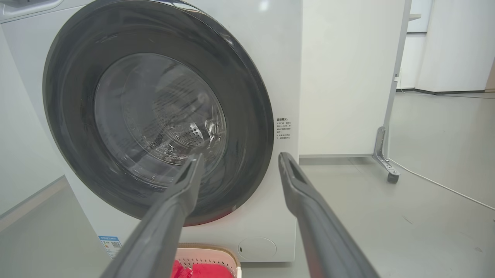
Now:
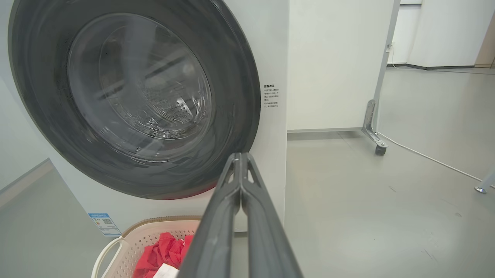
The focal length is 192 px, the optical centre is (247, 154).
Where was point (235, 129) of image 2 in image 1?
[247, 159]
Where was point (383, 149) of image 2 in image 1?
[396, 177]
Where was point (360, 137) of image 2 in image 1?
[371, 164]
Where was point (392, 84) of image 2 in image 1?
[401, 109]
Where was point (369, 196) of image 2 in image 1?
[383, 227]
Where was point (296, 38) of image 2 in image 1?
[305, 69]
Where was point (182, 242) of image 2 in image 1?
[190, 271]
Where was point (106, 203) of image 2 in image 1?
[117, 227]
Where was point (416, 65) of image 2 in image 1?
[425, 90]
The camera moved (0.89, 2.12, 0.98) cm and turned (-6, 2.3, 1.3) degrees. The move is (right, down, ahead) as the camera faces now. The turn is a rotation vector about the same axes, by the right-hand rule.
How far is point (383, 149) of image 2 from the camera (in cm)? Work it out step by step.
Same point in image 1: (396, 177)
Lens distortion: small
Without the rotation = (396, 177) rotated by (6, -2.3, -1.3) degrees = (383, 153)
Disparity in y = 153 − 149 = 4 px, too small to triangulate
Depth ≈ 93.7 cm
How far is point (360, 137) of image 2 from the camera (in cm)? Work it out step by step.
Same point in image 1: (371, 164)
Lens distortion: small
Without the rotation = (371, 164) rotated by (6, -2.3, -1.3) degrees = (360, 141)
Disparity in y = 141 − 137 = 4 px, too small to triangulate
Depth ≈ 114.4 cm
